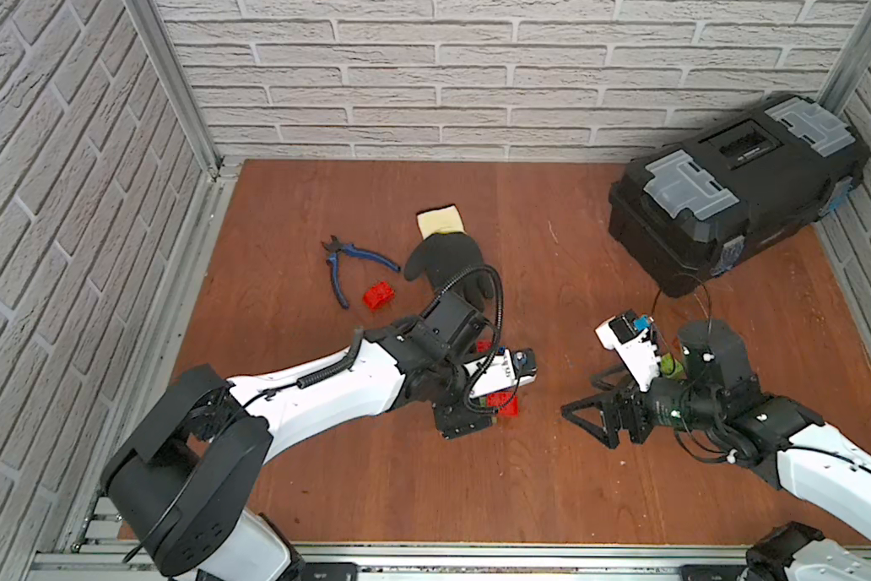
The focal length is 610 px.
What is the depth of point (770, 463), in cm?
59.4
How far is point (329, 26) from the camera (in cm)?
103.9
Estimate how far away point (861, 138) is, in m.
1.068
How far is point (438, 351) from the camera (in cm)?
68.9
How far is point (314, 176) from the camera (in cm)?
121.0
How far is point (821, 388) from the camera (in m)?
0.942
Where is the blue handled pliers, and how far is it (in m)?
(335, 249), 1.075 m
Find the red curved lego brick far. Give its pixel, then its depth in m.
(381, 294), 1.018 m
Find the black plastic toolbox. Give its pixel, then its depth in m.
(691, 209), 0.927 m
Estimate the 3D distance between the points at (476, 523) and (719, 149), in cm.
69.2
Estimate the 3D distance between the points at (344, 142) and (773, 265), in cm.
84.1
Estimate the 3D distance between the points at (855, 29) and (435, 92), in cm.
73.3
